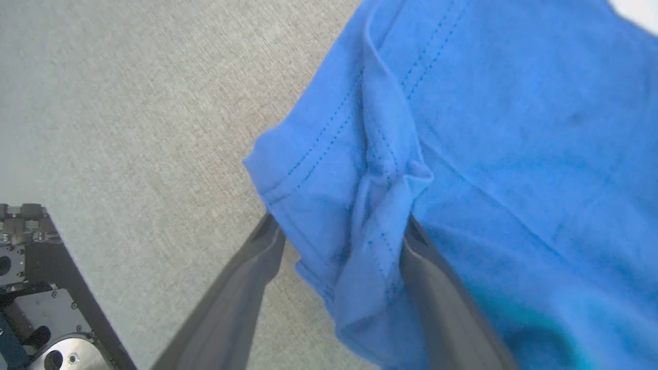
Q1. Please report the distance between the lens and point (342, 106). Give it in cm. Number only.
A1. 10.0

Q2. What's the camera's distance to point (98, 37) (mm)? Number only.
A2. 144

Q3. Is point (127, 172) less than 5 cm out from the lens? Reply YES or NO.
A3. NO

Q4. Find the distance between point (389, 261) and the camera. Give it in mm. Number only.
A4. 83

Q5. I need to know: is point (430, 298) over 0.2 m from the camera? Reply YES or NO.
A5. NO

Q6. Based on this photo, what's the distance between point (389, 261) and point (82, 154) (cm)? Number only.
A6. 17.3

